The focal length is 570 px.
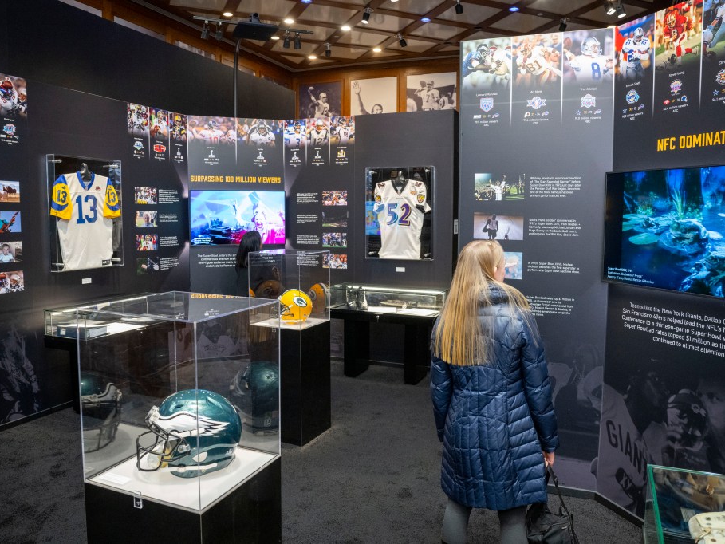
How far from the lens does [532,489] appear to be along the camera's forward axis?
2334mm

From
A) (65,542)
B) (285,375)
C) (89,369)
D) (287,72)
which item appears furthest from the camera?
(287,72)

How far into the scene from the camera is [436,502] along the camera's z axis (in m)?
3.59

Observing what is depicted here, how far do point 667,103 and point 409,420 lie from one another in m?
3.28

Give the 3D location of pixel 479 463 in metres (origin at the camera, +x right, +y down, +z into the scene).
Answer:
(0.48, 0.79, 2.34)

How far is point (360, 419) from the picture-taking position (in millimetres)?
5111

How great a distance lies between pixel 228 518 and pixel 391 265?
16.3ft

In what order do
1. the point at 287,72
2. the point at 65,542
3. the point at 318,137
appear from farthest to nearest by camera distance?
the point at 287,72 > the point at 318,137 > the point at 65,542

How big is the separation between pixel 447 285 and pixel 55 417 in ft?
13.7

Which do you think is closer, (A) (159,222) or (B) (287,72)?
(A) (159,222)

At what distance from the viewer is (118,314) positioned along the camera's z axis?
1990 millimetres

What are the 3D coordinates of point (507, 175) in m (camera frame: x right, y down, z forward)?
(0.96, -0.63, 3.74)

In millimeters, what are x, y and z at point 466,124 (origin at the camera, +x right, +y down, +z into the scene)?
(699, -991, 3826)

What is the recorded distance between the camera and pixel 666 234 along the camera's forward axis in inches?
118

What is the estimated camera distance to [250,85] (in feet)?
27.8

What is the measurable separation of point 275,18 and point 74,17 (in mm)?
3153

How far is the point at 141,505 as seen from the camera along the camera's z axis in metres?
1.99

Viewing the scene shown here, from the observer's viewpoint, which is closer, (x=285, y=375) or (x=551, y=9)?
(x=285, y=375)

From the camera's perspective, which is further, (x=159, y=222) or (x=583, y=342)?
(x=159, y=222)

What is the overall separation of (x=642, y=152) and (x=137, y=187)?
4.95 meters

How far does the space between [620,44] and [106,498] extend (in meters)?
3.52

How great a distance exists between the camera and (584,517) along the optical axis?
337cm

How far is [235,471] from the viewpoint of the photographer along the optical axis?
2.14 m
